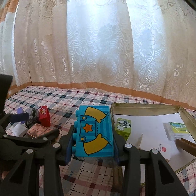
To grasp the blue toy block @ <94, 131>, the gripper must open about 3.9 cm.
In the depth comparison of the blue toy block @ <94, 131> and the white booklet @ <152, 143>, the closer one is the blue toy block.
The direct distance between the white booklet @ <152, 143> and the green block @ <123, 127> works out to 6.9 cm.
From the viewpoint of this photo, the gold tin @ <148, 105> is 23.4 cm away.
